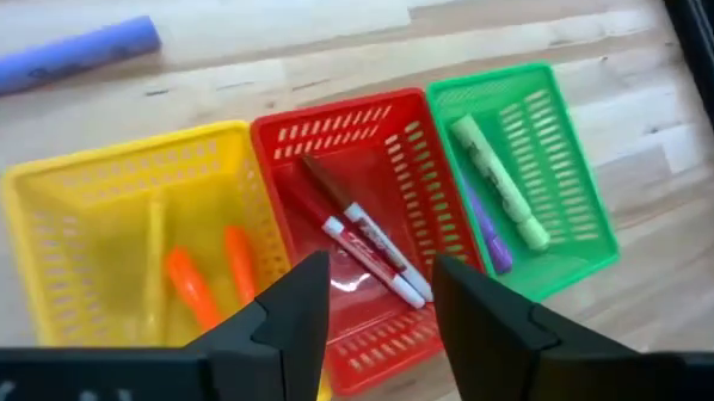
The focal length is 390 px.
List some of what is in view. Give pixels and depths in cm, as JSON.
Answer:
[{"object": "red basket", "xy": [362, 142], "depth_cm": 28.1}, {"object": "yellow basket", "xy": [110, 226], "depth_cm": 22.1}, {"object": "green basket", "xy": [529, 166], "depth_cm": 31.2}]

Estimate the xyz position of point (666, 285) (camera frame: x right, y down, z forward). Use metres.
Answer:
(0.291, 0.080, 0.361)

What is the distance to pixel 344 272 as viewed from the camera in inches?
10.29

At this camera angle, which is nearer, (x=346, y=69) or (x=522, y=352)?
(x=522, y=352)

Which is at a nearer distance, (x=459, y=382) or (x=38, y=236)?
(x=459, y=382)

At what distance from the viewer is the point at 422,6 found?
0.325 m

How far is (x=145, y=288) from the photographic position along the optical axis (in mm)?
220

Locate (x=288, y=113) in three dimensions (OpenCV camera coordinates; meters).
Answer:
(-0.037, -0.047, 0.211)

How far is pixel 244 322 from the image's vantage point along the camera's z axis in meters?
0.064

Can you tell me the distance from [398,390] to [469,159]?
17.9cm

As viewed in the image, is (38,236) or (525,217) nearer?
(38,236)

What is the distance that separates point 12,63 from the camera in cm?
20.9

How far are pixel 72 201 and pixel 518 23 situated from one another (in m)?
0.376

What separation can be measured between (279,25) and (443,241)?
19.4 cm

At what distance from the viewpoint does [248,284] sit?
0.232 m

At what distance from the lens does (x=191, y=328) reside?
0.226m

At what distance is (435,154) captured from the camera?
24.5 centimetres

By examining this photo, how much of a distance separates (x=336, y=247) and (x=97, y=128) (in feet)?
0.542
